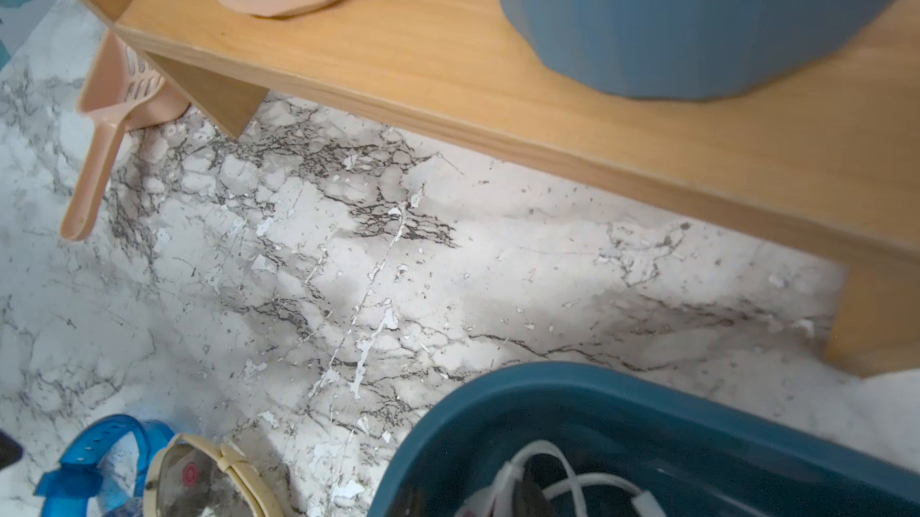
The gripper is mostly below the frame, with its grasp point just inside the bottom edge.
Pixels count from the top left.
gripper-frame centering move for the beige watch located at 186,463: left: 13 cm, down: 5 cm
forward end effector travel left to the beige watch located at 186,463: 6 cm
